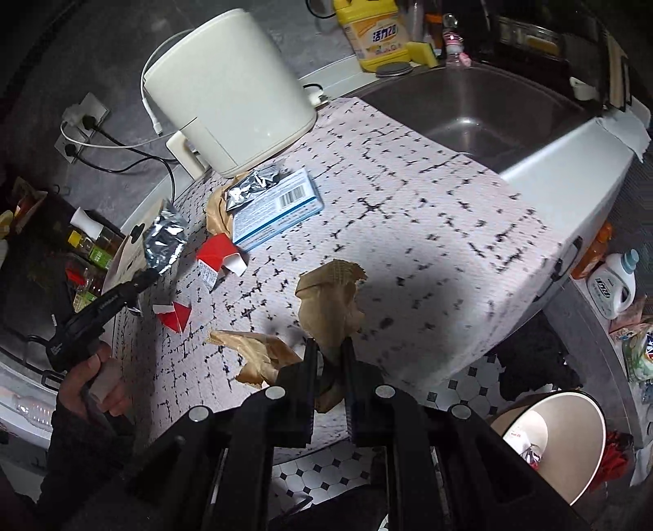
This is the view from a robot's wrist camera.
the camera and the smaller red scrap seen at x=178, y=315 less than 0.5 m apart?
=> Yes
From the camera's point of view, is the cream air fryer seen at x=229, y=90 more than 0.1 m away?
=> Yes
Which has the larger distance to the camera, the steel sink seen at x=482, y=110 or the foil wrapper seen at x=163, y=241?
=> Farther: the steel sink
How far does the tiled floor seen at x=310, y=478 lie from the point of view of this shot? Give it in m.
=> Approximately 0.88 m.
What's the distance to the spot at x=283, y=121 from the camera position? Give it in m.
=> 0.31 m.
